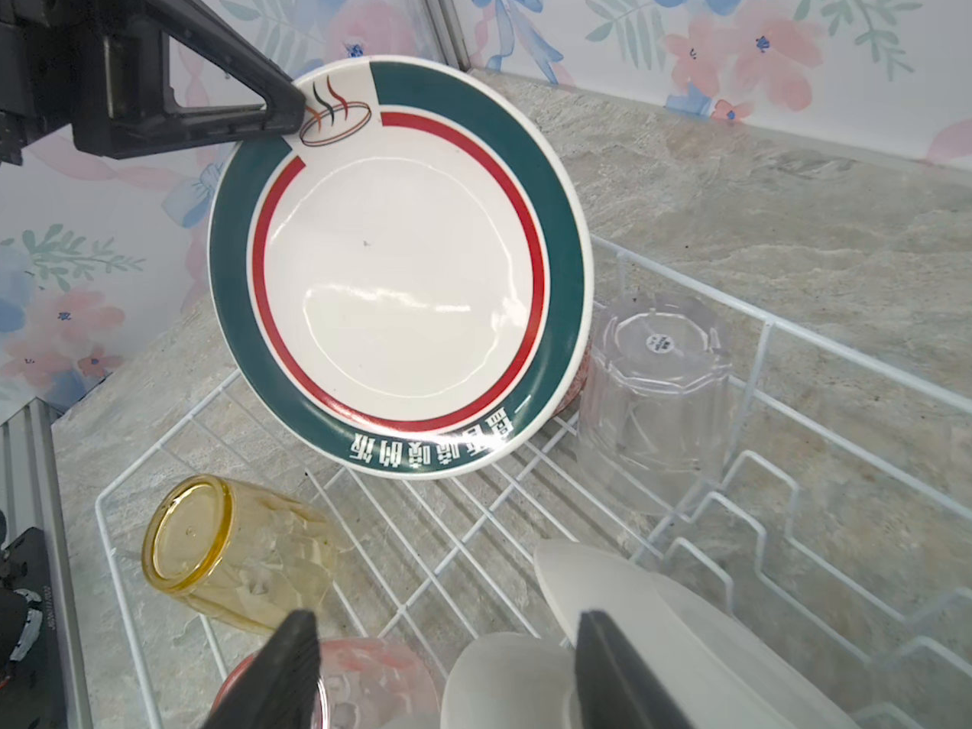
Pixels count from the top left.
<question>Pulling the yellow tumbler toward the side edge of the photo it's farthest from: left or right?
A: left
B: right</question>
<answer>B</answer>
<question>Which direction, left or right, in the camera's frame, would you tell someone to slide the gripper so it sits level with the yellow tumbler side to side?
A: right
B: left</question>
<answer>B</answer>
